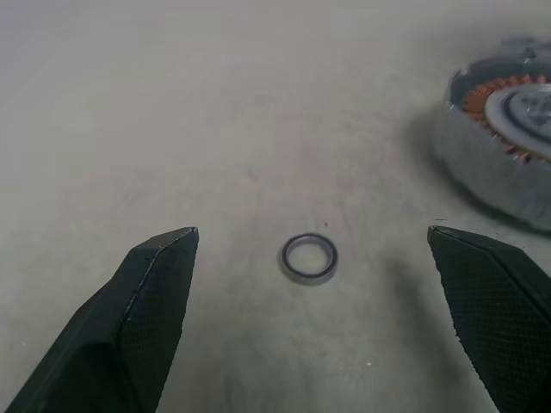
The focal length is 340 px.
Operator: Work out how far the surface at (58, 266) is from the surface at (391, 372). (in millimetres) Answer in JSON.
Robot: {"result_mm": 103}
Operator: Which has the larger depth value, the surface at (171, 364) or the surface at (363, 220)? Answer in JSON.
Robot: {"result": "surface at (363, 220)"}
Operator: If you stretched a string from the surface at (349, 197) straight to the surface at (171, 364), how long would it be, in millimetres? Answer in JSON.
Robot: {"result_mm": 78}
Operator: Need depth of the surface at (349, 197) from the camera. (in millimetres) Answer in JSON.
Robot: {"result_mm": 121}
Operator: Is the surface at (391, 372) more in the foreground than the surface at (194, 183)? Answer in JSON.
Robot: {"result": true}
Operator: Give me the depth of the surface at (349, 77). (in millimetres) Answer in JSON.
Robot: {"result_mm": 173}
